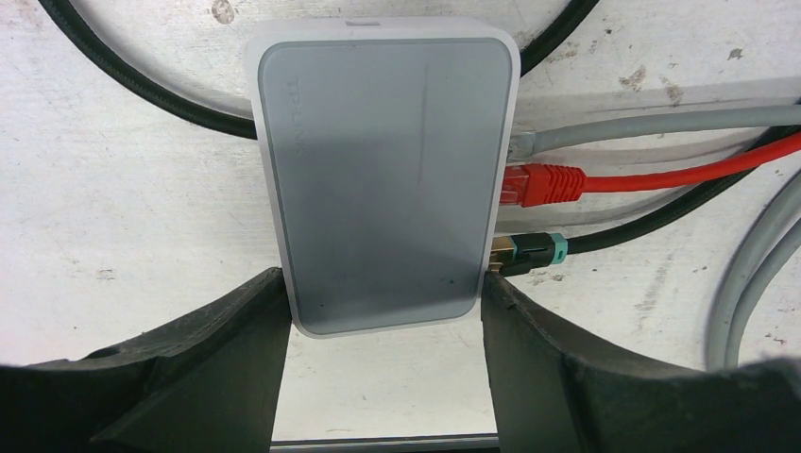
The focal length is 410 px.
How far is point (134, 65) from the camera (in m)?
0.13
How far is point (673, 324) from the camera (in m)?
0.21
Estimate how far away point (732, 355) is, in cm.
21.5
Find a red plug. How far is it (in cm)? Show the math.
Position in the image: (537, 183)
Opposite edges: (541, 164), (545, 203)
Apparent size = √((545 - 541)² + (203 - 164)²) = 39 px
True size ≈ 1.4 cm
Depth = focal length × true size / apparent size = 410 × 1.4 / 39 = 14.7 cm
